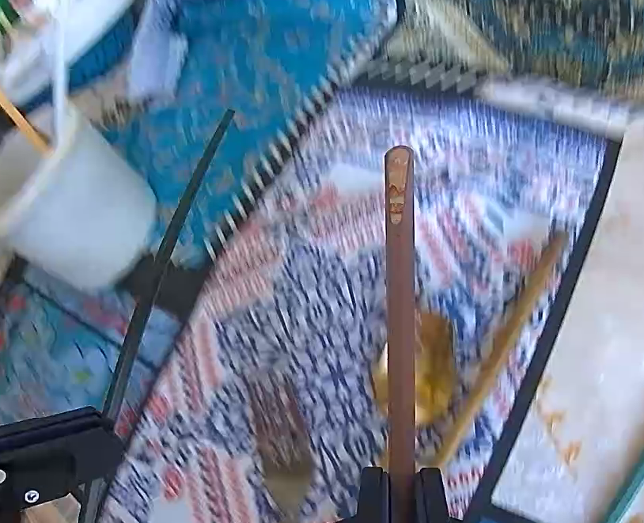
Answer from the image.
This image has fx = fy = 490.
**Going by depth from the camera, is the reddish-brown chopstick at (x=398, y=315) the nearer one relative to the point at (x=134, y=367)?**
Yes.

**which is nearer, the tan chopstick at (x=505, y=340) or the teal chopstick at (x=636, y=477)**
The teal chopstick.

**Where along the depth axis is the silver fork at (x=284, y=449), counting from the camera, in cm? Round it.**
20 cm.

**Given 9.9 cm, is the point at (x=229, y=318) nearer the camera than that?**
No.

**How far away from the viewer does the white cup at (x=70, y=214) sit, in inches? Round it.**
10 in.

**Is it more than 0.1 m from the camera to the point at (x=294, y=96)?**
Yes.

